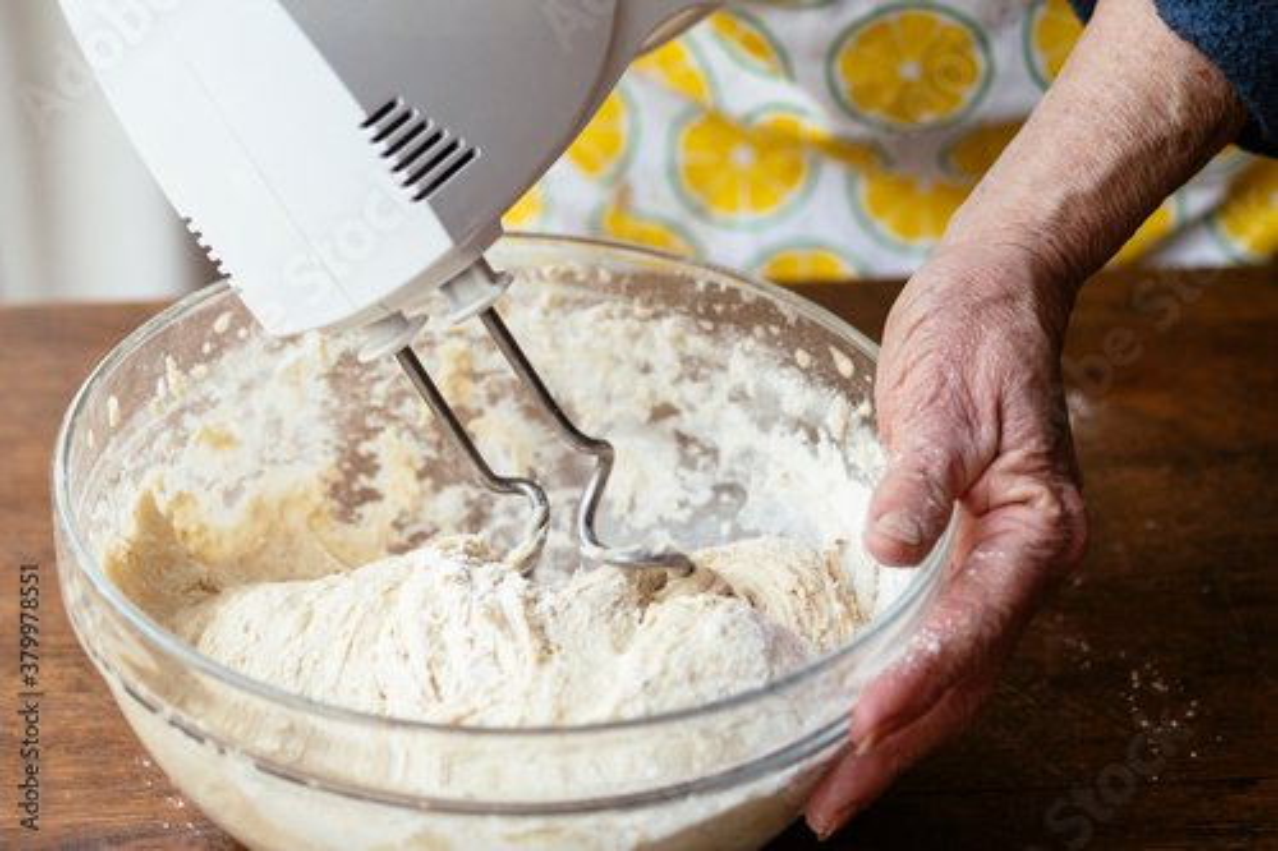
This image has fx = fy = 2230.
(1) How much length does the bread dough have? Reply in plain English.
Solution: around 0.223 m
(2) What's the distance from my viewpoint to the bread dough? Reply in plain English.
Solution: It's roughly 0.667 m from the lens.
